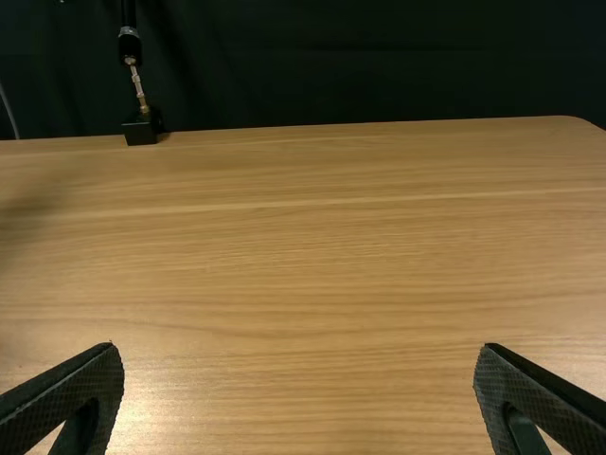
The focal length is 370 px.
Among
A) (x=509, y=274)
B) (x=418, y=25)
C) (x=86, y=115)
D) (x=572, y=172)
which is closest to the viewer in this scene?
(x=509, y=274)

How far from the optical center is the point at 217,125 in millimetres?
718

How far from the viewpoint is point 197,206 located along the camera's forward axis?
16.58 inches

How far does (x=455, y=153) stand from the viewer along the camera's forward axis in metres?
0.503

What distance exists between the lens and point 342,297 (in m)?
0.303

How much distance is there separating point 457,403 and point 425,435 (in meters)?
0.032

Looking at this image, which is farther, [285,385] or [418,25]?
[418,25]

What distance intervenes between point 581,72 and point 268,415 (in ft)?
2.476

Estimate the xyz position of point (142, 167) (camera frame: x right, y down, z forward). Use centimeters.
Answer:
(-21.3, -8.5, 50.5)

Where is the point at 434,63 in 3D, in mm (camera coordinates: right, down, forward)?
(238, -287, 634)

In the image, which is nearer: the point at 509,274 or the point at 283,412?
the point at 283,412

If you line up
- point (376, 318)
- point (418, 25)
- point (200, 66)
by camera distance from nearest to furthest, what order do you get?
point (376, 318) → point (418, 25) → point (200, 66)

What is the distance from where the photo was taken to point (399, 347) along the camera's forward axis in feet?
0.859

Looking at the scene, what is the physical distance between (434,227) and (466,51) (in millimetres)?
418

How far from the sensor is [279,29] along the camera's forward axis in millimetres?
618

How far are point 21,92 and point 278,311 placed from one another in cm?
72.6

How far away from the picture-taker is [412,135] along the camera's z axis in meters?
0.556

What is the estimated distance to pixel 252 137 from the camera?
56.9 centimetres

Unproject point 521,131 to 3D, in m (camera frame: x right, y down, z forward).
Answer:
(0.341, -0.149, 0.554)

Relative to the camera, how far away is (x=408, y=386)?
238 mm

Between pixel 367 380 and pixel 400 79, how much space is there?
56.5 cm

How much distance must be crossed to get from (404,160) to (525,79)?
13.54 inches

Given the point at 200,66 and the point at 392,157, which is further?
the point at 200,66
